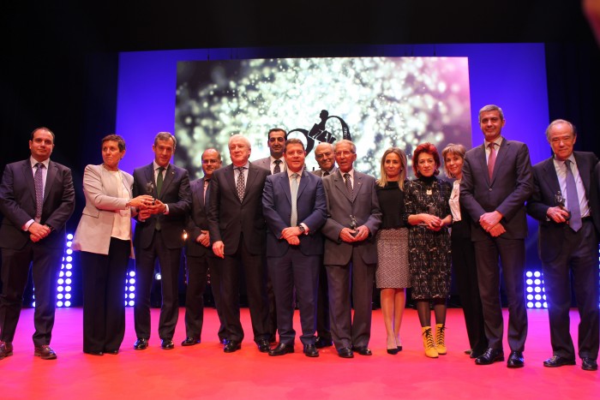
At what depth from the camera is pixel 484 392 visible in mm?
2766

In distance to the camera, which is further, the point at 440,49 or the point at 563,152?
the point at 440,49

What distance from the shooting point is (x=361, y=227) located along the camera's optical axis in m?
3.86

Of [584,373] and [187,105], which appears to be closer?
[584,373]

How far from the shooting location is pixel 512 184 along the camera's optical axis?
11.7ft

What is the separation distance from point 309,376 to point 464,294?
56.3 inches

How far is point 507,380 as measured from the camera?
9.90ft

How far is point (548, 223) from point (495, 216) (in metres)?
0.43

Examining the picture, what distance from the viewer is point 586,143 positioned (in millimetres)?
7312

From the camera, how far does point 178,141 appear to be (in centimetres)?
757

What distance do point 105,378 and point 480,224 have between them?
2.72 meters

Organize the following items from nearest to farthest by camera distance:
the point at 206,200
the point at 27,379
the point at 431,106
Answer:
1. the point at 27,379
2. the point at 206,200
3. the point at 431,106

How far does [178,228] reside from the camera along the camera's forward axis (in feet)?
13.9

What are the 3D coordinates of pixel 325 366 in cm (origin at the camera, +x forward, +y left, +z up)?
(345, -18, -116)

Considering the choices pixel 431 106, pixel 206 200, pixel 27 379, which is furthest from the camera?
pixel 431 106

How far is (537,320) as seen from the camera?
5852 mm

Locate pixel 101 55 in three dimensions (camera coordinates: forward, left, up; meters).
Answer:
(7.83, 3.13, 2.29)

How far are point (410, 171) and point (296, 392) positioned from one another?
16.2 ft

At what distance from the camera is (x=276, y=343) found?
4.41 meters

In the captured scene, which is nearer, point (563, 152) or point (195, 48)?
point (563, 152)

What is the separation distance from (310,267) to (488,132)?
168 centimetres

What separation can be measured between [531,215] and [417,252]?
870 millimetres

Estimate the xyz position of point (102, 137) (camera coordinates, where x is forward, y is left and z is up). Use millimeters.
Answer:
(7688, 3062, 970)
